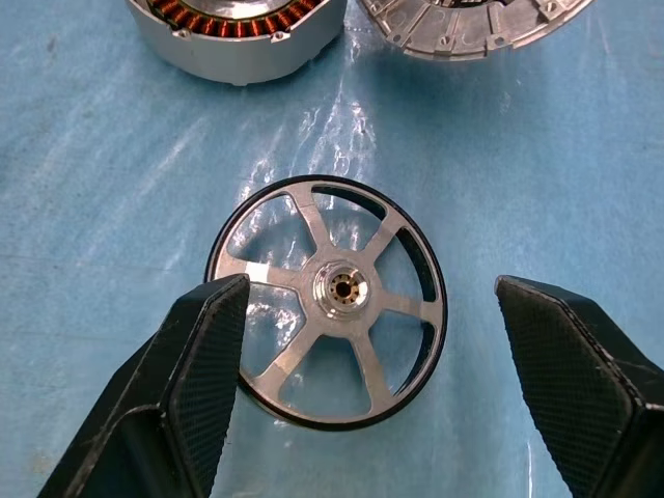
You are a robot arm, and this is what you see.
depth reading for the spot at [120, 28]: 17.4 cm
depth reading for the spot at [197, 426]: 6.7 cm
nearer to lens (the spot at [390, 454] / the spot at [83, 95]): the spot at [390, 454]
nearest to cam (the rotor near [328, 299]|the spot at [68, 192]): the rotor near [328, 299]
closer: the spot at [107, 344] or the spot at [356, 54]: the spot at [107, 344]
